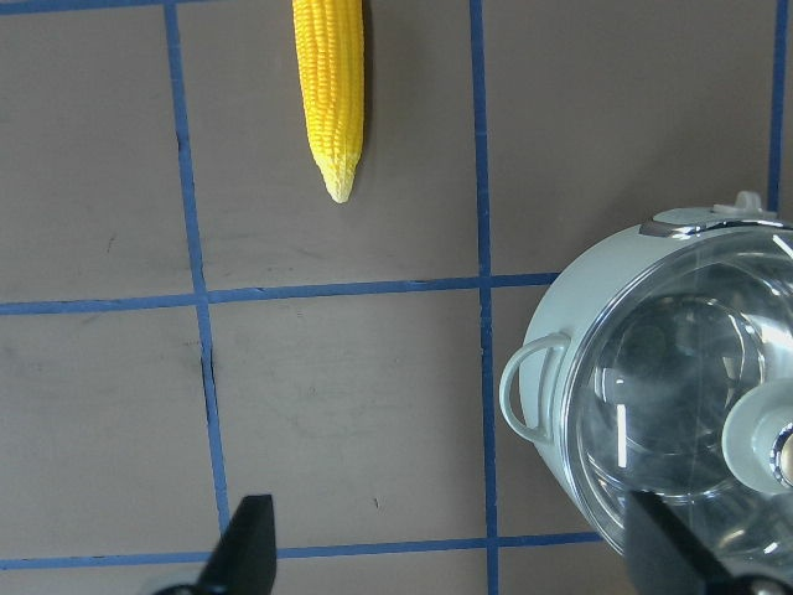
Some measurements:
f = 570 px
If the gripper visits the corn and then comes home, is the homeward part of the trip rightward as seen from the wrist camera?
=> yes
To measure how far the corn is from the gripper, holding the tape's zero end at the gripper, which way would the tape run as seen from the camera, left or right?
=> left
